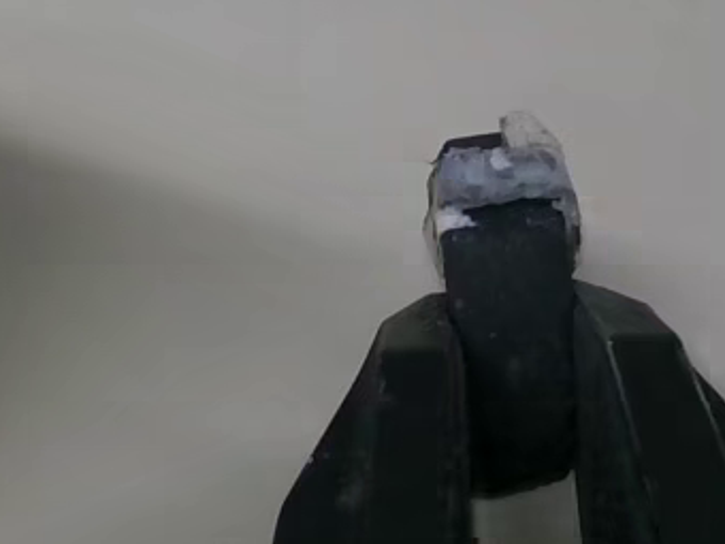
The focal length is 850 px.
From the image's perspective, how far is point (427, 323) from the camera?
86 millimetres

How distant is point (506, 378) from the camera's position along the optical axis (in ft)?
0.284

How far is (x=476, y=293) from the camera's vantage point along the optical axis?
0.290 feet

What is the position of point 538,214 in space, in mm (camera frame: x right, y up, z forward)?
(19, 6, 90)

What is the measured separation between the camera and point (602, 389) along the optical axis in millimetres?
74

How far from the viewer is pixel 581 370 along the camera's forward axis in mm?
84

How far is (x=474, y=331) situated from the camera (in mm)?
87

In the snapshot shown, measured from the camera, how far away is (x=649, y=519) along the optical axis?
62 mm

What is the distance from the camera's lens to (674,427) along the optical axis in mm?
67

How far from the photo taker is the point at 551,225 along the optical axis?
3.54 inches
